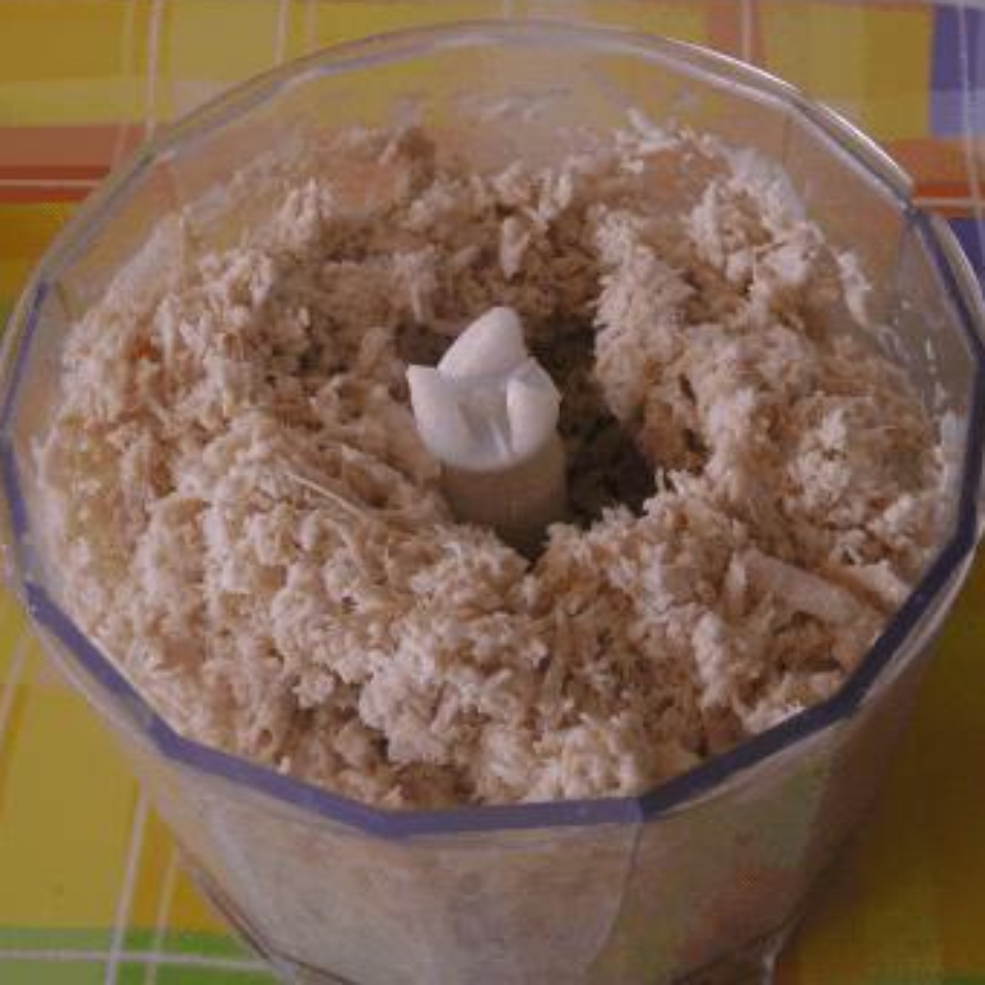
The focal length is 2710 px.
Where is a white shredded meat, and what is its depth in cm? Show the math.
Position in the image: (351, 520)
Edges: (47, 493), (942, 450)
Size in pixels = √((942 - 47)² + (493 - 450)²) = 896 px
Actual size ≈ 11.5 cm
Depth = focal length · actual size / size in pixels = 2710 · 11.5 / 896 = 34.8 cm
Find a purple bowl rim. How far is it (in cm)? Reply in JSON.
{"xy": [482, 812], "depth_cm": 31.6}
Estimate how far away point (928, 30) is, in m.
0.472
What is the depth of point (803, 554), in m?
0.343
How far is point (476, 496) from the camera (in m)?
0.355
